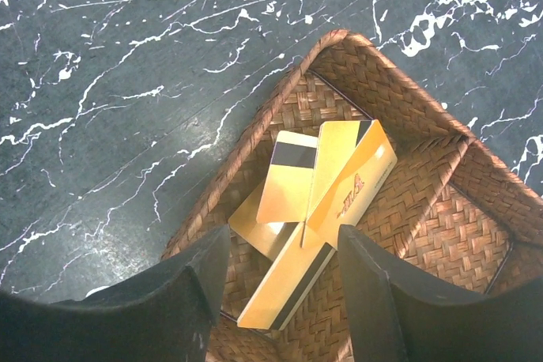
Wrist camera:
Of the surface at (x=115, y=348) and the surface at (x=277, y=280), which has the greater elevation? It's the surface at (x=115, y=348).
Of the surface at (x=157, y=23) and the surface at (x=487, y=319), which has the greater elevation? The surface at (x=487, y=319) is higher.
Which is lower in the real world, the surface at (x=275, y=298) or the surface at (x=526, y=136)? It's the surface at (x=526, y=136).
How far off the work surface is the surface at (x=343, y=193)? Its height is 3.8 cm.
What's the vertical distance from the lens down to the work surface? The camera is at 25.2 cm.
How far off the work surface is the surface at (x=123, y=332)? Its height is 18.7 cm.
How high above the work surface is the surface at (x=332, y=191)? Its height is 4.4 cm.
